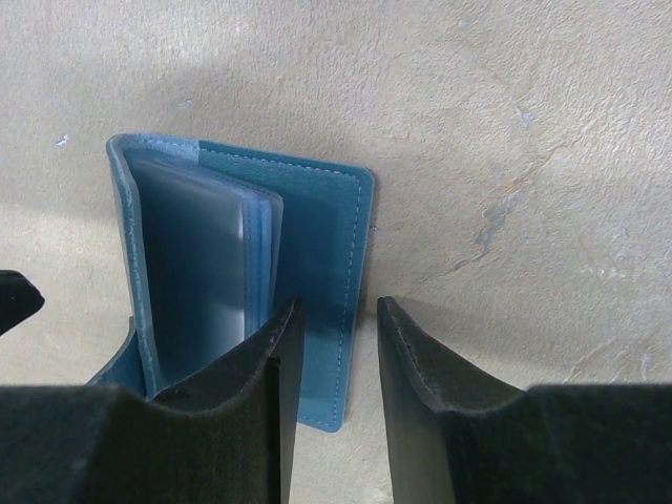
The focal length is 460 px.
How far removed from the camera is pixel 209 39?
0.445ft

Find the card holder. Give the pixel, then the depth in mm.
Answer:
(327,210), 143 mm

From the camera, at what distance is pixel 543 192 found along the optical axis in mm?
124

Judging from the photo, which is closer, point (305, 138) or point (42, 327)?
point (305, 138)

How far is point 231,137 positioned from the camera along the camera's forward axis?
0.476 feet

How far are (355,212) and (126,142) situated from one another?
0.08 meters

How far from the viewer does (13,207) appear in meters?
0.18

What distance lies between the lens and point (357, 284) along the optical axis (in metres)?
0.15

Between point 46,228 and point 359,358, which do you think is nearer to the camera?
point 359,358

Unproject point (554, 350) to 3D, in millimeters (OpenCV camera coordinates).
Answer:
(68, 31, 140)

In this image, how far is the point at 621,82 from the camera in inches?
4.29

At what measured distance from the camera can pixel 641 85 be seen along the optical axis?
0.11 metres

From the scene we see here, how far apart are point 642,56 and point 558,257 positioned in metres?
0.05

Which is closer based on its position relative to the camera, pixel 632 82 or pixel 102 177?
pixel 632 82

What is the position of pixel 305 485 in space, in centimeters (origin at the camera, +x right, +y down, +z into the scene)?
(-1.4, 10.2, 19.8)

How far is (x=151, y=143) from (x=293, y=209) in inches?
2.09

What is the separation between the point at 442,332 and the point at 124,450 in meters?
0.12

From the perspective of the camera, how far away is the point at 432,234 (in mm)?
138
